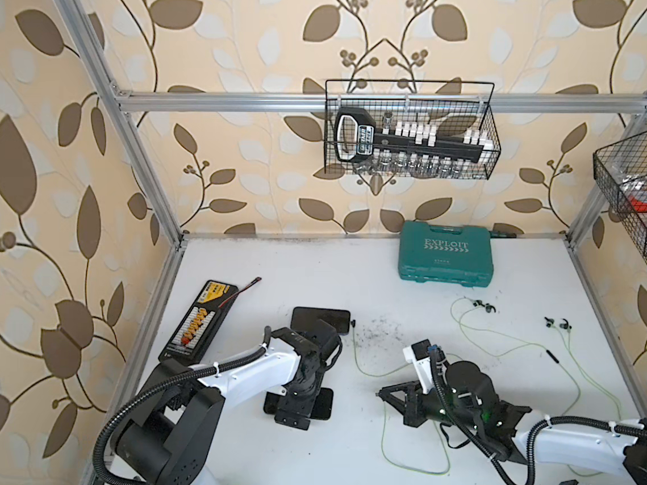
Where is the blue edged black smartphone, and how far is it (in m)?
(335, 318), 1.069 m
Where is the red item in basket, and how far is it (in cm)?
(641, 200), 82.4 cm
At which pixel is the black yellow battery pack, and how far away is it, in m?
(188, 345), 0.958 m
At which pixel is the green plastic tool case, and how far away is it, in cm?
(428, 251), 114.1 cm
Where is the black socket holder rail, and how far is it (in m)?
(355, 136), 0.860 m
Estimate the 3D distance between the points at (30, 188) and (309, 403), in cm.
62.7
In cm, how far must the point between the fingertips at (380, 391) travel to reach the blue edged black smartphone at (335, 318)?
28.6
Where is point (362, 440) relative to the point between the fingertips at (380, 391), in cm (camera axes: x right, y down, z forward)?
-3.6, 11.2, 4.0
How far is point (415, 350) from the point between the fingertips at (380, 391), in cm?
12.6
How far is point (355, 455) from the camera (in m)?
0.848
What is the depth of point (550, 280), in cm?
113.8
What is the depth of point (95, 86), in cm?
89.8
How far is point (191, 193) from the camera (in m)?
1.162
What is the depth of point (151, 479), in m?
0.452
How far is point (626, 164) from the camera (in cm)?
88.0
